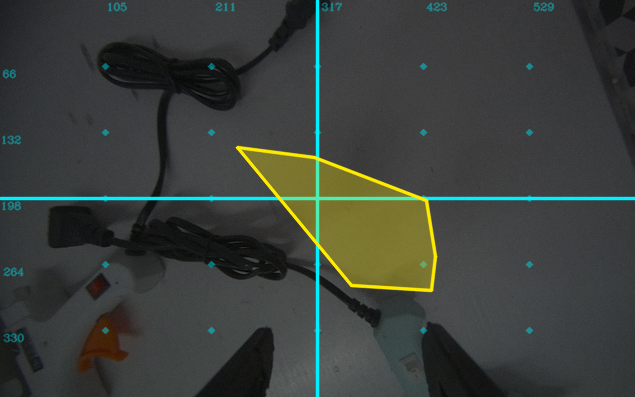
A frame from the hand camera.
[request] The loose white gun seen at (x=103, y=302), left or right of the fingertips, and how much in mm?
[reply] Left by 151 mm.
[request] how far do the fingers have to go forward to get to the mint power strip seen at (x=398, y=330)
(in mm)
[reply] Roughly 27 mm.
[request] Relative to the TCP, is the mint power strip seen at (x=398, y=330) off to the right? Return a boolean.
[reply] True
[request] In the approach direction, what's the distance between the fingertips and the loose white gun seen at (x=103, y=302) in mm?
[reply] Roughly 39 mm.
